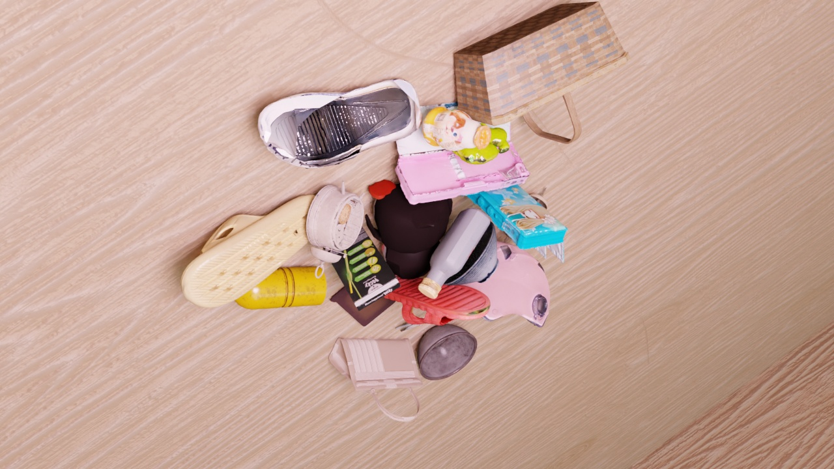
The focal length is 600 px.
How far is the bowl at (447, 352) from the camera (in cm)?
134.7
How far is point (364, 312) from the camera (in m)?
1.166
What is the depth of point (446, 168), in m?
0.979
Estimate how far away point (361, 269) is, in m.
1.010
